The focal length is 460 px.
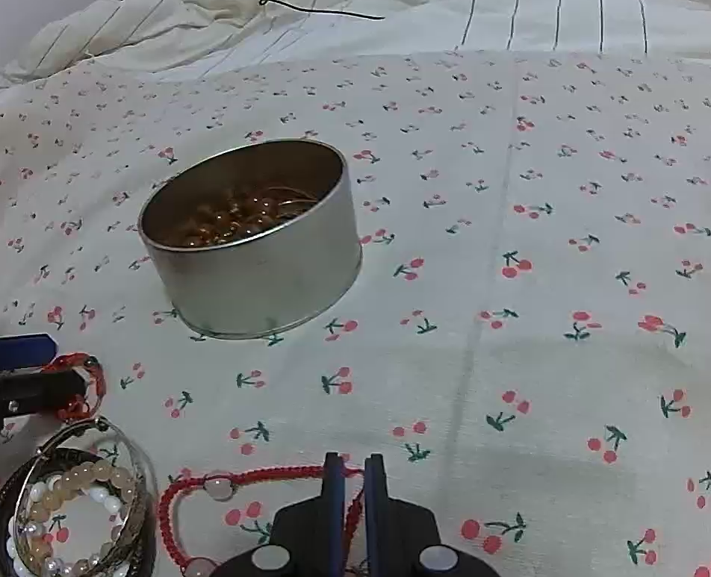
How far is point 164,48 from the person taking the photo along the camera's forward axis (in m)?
0.655

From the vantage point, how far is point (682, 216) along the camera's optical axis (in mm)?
180

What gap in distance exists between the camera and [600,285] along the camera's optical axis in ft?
0.525

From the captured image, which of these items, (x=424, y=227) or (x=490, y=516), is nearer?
(x=490, y=516)

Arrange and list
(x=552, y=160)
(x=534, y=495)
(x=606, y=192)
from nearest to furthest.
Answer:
(x=534, y=495), (x=606, y=192), (x=552, y=160)

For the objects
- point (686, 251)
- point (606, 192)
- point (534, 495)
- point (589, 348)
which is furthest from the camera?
point (606, 192)

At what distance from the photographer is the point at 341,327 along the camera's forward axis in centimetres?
18.0

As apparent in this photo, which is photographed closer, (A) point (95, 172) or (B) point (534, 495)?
(B) point (534, 495)

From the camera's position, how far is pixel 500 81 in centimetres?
33.3

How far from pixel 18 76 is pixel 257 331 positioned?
761 mm

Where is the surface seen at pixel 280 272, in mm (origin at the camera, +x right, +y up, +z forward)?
(-29, 7, 177)

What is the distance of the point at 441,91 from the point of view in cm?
34.0

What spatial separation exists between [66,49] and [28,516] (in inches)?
29.47

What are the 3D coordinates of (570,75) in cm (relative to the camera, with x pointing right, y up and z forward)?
(17.6, 18.4, 32.5)

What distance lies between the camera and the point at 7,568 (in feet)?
0.370

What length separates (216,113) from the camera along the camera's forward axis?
397 mm

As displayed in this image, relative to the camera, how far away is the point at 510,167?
24.2 centimetres

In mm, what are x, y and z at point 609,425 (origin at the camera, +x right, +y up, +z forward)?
(77, -39, 120)

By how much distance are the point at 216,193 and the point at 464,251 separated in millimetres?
133

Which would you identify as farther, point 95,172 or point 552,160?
point 95,172

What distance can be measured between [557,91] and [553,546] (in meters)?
0.321

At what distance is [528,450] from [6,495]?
0.203m

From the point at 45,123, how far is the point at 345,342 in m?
0.496
